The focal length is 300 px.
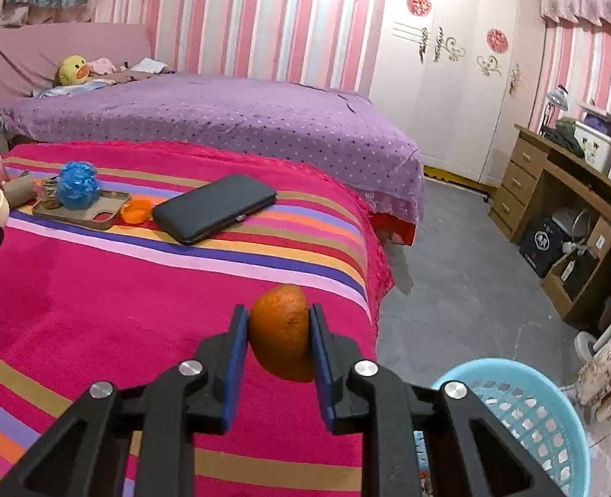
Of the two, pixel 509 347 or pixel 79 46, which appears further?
pixel 79 46

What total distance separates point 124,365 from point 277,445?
0.119 meters

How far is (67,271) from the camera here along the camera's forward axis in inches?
8.96

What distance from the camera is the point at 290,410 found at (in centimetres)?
18.0

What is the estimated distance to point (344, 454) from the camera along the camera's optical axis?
16.0 centimetres

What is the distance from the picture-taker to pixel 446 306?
1.078 m

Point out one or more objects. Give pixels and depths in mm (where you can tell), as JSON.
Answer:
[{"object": "light blue plastic mesh basket", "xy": [529, 416]}, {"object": "striped magenta blanket", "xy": [91, 304], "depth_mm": 207}]

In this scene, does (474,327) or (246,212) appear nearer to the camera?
(246,212)

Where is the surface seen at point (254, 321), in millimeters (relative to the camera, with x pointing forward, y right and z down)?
(108, -19, 27)

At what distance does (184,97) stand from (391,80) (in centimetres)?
159.1

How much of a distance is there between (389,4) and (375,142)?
1640 millimetres

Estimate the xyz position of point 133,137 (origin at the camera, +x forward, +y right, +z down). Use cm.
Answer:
(95.8, -65.6, -42.6)

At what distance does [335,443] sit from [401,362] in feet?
2.465

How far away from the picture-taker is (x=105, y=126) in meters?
0.927

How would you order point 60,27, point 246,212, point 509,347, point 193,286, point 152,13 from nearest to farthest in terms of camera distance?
1. point 193,286
2. point 246,212
3. point 509,347
4. point 60,27
5. point 152,13

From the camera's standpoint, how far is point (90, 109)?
3.051 feet

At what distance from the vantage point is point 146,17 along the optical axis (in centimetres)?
208.9

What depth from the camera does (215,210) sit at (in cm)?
33.5
